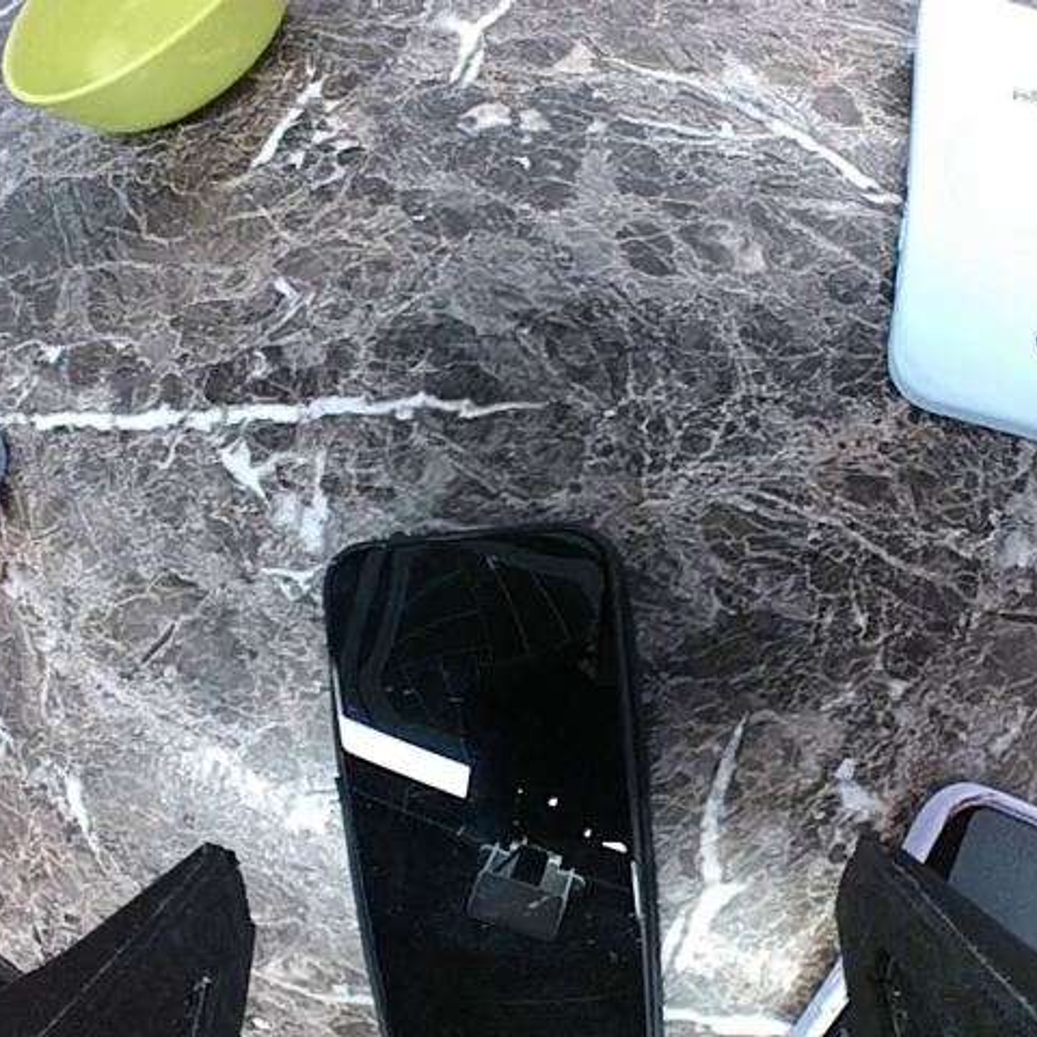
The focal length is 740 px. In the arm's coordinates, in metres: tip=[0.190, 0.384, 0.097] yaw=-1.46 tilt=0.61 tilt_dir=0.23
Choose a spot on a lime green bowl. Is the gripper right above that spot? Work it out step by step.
Lime green bowl: at (135, 65)
Where the gripper would land: (574, 792)
Gap right in the picture ≈ -0.123 m
Gap up in the picture ≈ 0.198 m
Picture right, in the arm's axes = (cos(yaw), sin(yaw)) = (cos(-1.46), sin(-1.46)) = (0.111, -0.994)
Picture up, in the arm's axes = (-sin(yaw), cos(yaw)) = (0.994, 0.111)
Move = gap right × picture right + gap up × picture up = -0.123 × (0.111, -0.994) + 0.198 × (0.994, 0.111) = (0.183, 0.144) m
New position = tip + move = (0.190, 0.384) + (0.183, 0.144) = (0.373, 0.528) m
Length of the move = √(0.183² + 0.144²) = 0.233 m
Lined up (within 0.02 m)? 0.233 ≥ 0.02, so no
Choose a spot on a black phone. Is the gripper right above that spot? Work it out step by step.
Black phone: at (480, 647)
Where the gripper would land: (574, 792)
Gap right in the picture ≈ -0.021 m
Gap up in the picture ≈ 0.035 m
Picture right, in the arm's axes = (cos(yaw), sin(yaw)) = (cos(-1.46), sin(-1.46)) = (0.111, -0.994)
Picture up, in the arm's axes = (-sin(yaw), cos(yaw)) = (0.994, 0.111)
Move = gap right × picture right + gap up × picture up = -0.021 × (0.111, -0.994) + 0.035 × (0.994, 0.111) = (0.032, 0.025) m
New position = tip + move = (0.190, 0.384) + (0.032, 0.025) = (0.222, 0.409) m
Length of the move = √(0.032² + 0.025²) = 0.041 m
Lined up (within 0.02 m)? 0.041 ≥ 0.02, so no
